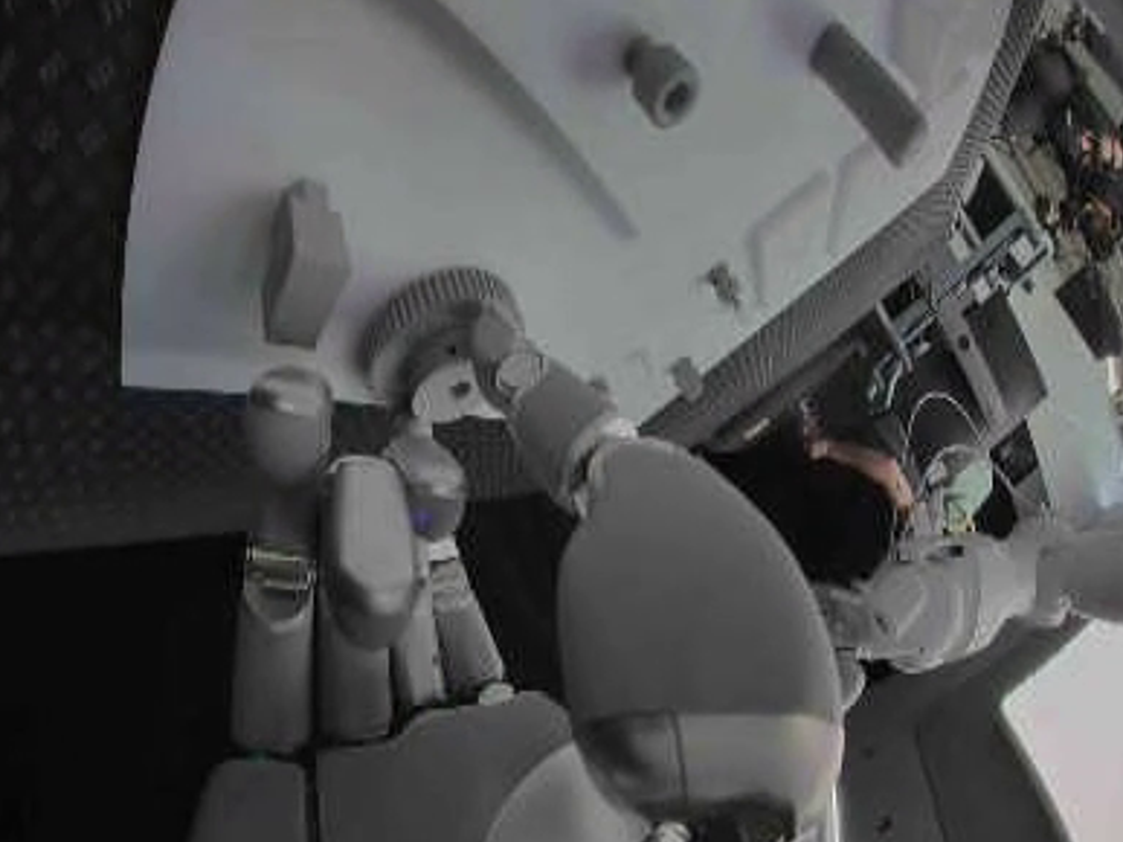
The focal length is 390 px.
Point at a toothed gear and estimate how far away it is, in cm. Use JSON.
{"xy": [425, 326], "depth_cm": 11.8}
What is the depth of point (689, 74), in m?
0.058
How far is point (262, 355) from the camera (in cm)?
11.0
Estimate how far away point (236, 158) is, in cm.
6.2
